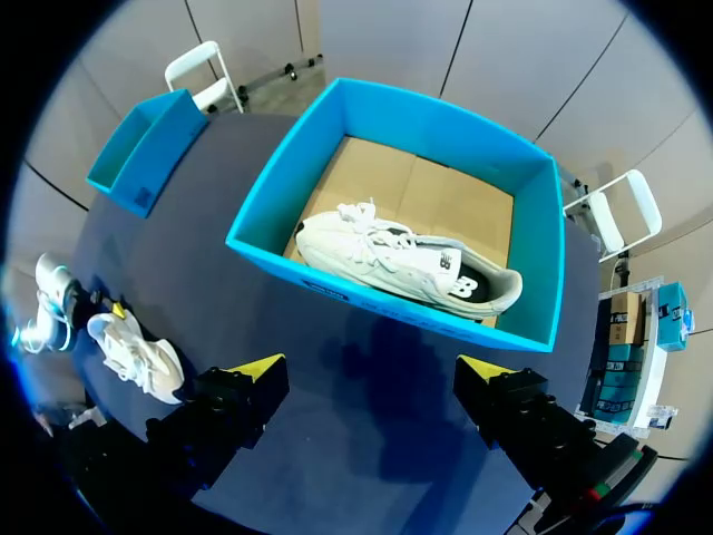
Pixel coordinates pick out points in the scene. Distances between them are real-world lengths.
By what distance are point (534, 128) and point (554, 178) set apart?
5.251ft

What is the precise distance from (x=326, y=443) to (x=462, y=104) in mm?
1881

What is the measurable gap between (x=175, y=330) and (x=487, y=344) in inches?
20.63

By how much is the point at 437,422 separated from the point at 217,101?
105.04 inches

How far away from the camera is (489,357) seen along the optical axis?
32.7cm

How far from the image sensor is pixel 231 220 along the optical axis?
357 mm

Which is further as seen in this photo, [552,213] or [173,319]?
[173,319]

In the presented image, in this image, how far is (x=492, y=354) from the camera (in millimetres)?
328

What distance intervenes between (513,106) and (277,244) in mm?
1737

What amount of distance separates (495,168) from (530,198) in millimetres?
83

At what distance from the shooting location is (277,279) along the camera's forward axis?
1.112 ft

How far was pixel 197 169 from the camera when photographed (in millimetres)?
381

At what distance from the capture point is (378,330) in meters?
0.330

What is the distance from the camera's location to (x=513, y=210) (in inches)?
15.10

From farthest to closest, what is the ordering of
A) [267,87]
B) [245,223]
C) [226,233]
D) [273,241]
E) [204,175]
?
1. [267,87]
2. [204,175]
3. [226,233]
4. [273,241]
5. [245,223]

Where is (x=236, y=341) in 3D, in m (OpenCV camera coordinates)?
(-0.213, 0.106, 0.314)

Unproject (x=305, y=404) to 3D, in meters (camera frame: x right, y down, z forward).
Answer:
(-0.099, 0.193, 0.300)

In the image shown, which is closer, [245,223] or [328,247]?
[245,223]

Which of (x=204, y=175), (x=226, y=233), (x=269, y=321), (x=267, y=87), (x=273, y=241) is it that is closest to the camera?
(x=273, y=241)

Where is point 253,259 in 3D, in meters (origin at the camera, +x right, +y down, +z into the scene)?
(-0.129, -0.016, 0.231)

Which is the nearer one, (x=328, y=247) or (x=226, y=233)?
(x=328, y=247)

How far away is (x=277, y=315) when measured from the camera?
32.7cm

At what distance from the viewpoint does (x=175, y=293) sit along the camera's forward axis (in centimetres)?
32.1
